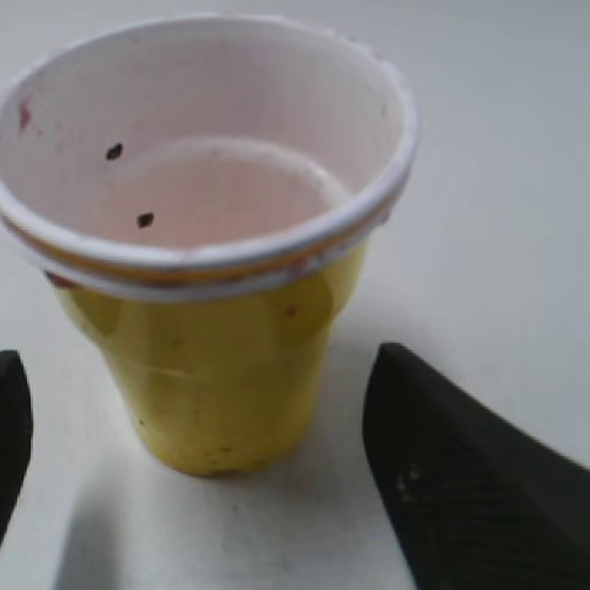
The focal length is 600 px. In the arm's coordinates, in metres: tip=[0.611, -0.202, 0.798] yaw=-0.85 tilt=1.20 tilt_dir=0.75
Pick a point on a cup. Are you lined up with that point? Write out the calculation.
Cup: at (194, 171)
Where the gripper would land, going straight down: (207, 446)
Offset right in the image ≈ 0.001 m
Offset up in the image ≈ 0.047 m
Image right, in the arm's axes = (cos(yaw), sin(yaw)) = (cos(-0.85), sin(-0.85)) = (0.660, -0.751)
Image up, in the arm's axes = (-sin(yaw), cos(yaw)) = (0.751, 0.660)
Move = offset right * image right + offset up * image up = 0.001 * (0.660, -0.751) + 0.047 * (0.751, 0.660) = (0.036, 0.030) m
Goal = tip + move = (0.611, -0.202) + (0.036, 0.030) = (0.647, -0.172) m
Length of the move = sqrt(0.036^2 + 0.030^2) = 0.047 m
Lined up (within 0.02 m)? 0.047 >= 0.02, so no
